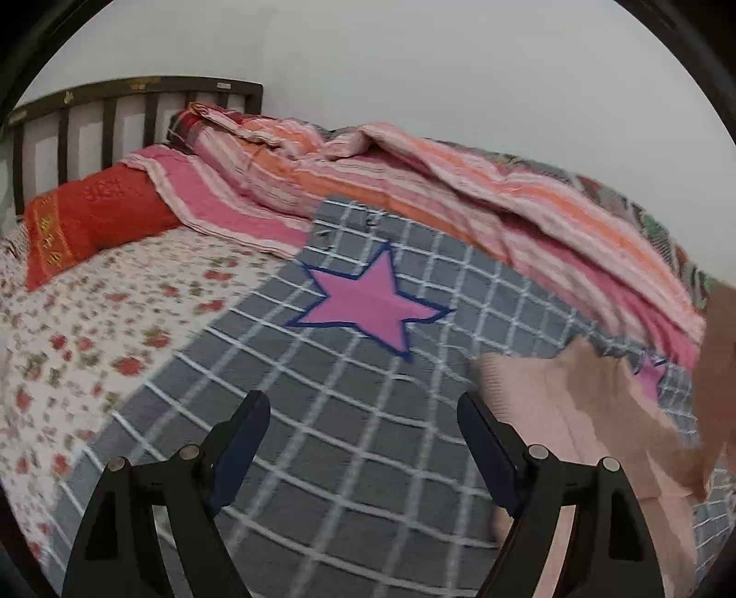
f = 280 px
The estimated depth of the spot at (x=201, y=489) from the camera is 56 mm.
The spot at (x=445, y=351) sits 282 mm from the camera.
The scene depth at the spot at (x=409, y=337) is 281 mm.
Between the spot at (x=255, y=238) and the spot at (x=141, y=407), the lens is nearest to the spot at (x=141, y=407).
The spot at (x=201, y=489) lies at a distance from the spot at (x=600, y=329) of about 450 mm.
